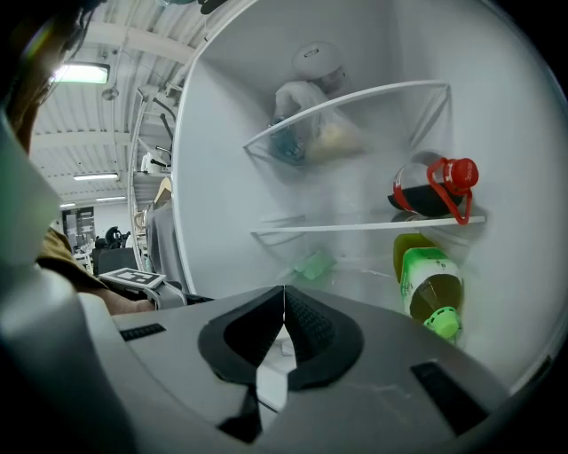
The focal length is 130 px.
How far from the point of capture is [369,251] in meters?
0.417

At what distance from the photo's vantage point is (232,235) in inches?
10.34

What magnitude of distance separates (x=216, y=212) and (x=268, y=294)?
0.199 m

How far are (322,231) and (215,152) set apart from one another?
429 millimetres

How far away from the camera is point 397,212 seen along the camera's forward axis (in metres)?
0.357

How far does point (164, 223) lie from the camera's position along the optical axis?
0.457 metres

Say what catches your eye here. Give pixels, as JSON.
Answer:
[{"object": "dark bottle", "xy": [429, 187]}, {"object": "clear bag", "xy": [311, 134]}, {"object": "green bottle", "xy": [429, 289]}]

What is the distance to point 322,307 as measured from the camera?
7.1 cm

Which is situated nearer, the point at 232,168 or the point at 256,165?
the point at 232,168

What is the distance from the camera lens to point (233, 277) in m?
0.261

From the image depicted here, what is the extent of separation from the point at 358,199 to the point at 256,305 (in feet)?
1.501

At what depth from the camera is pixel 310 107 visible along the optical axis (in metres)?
0.282

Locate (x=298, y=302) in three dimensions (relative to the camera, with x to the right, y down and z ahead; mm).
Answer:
(10, 53, 83)

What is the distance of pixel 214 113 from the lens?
21.3cm

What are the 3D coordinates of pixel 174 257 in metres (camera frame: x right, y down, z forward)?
(-0.441, 0.132, 0.444)

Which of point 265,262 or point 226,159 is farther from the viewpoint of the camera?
point 265,262

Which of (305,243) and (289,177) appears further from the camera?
(305,243)

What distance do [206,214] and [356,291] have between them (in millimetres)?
468
